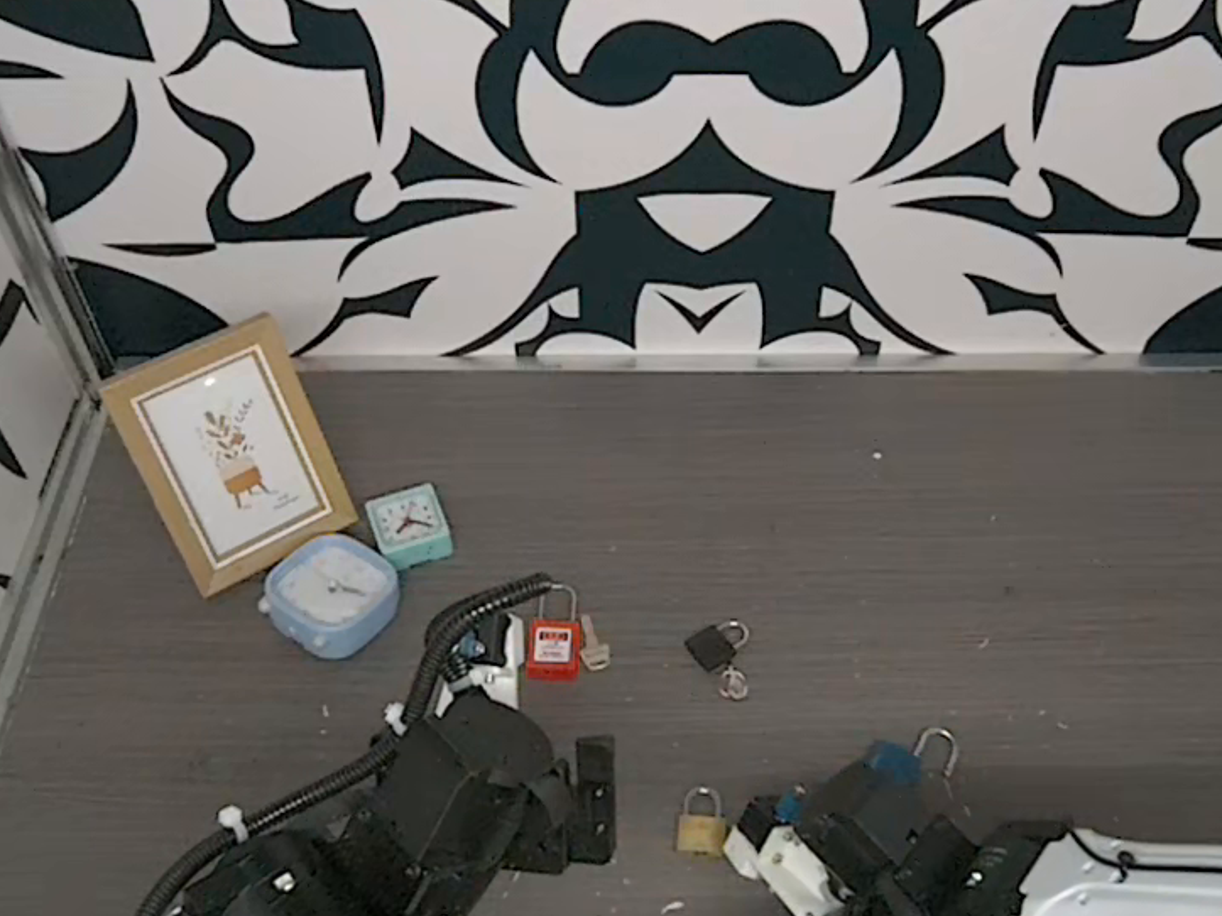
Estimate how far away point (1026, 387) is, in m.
1.257
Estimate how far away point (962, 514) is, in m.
1.128
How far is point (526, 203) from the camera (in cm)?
114.8
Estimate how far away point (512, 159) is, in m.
1.116
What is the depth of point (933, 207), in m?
1.161
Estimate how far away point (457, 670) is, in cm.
65.9
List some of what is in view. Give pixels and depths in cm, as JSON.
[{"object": "small black padlock", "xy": [714, 646], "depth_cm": 103.4}, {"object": "wooden picture frame", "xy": [237, 462], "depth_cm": 104.7}, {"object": "green square alarm clock", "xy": [411, 526], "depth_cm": 109.3}, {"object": "blue square alarm clock", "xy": [325, 595], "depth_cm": 102.7}]
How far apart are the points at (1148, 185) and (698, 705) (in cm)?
61.5
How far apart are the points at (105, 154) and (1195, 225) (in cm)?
97.3
